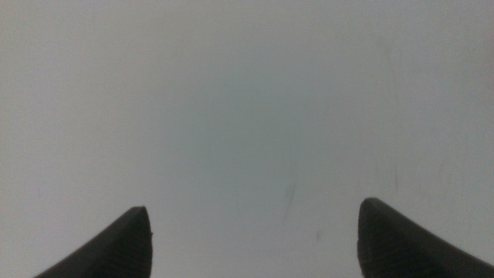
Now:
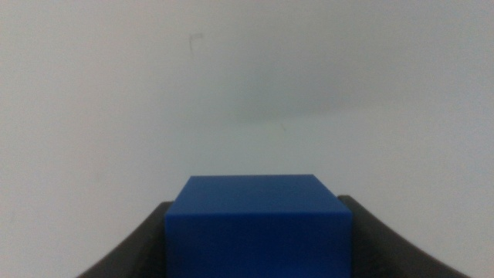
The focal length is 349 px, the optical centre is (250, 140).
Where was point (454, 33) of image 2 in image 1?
out of view
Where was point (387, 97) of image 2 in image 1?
out of view
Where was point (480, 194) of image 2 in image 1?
out of view
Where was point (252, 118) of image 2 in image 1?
out of view
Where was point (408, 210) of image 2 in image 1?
out of view
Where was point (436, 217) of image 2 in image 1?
out of view
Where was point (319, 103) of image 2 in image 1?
out of view
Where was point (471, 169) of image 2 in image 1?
out of view
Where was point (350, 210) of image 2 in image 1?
on the gripper
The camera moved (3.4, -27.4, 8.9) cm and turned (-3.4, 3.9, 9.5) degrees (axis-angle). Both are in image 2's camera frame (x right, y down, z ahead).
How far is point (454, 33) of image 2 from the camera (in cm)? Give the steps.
In image 1: out of view, so can't triangulate
Depth by eye ≈ 23.1 cm
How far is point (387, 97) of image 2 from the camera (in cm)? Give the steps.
In image 1: out of view, so can't triangulate
Depth by eye ≈ 22.9 cm
